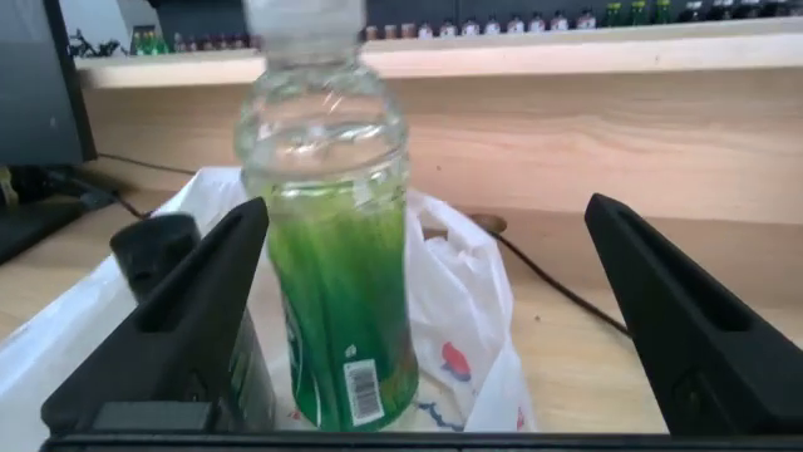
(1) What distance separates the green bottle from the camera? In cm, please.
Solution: 17.2
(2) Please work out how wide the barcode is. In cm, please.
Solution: 1.6
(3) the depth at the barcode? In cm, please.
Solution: 20.6
